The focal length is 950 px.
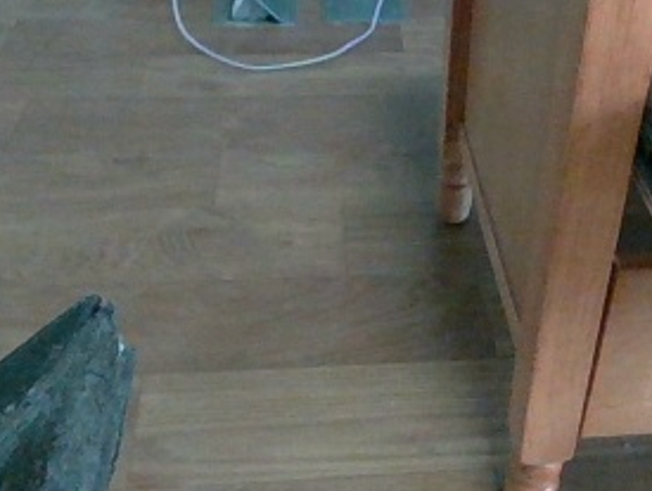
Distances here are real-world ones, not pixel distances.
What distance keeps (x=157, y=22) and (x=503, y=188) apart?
80.0 cm

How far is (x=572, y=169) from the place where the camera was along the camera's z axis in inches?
18.40

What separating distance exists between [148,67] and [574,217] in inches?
33.53

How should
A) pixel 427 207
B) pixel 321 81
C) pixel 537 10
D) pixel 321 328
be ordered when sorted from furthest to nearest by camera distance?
pixel 321 81, pixel 427 207, pixel 321 328, pixel 537 10

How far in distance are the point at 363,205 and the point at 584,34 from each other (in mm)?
579

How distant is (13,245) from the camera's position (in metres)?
0.963

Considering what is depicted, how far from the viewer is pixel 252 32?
4.261ft

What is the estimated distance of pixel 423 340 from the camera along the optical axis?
2.741 ft

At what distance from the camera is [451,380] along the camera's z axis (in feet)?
2.624

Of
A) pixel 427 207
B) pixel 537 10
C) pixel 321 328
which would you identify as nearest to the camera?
pixel 537 10

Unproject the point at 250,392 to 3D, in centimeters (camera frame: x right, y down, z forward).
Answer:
(-6.0, 11.9, 80.2)

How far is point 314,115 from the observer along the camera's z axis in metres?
1.129

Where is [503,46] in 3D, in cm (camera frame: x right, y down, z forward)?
(12.2, -13.7, 63.2)

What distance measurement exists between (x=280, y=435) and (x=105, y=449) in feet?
2.210

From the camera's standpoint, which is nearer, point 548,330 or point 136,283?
point 548,330

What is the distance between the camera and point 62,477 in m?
0.092

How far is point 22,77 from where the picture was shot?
1.221 metres

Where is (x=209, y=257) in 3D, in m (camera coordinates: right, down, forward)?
(-0.111, 0.009, 0.938)

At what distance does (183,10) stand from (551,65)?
96.2 centimetres

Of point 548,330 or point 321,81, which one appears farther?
point 321,81

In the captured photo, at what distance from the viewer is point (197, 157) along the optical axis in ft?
3.500

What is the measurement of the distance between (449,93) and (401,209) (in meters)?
0.165
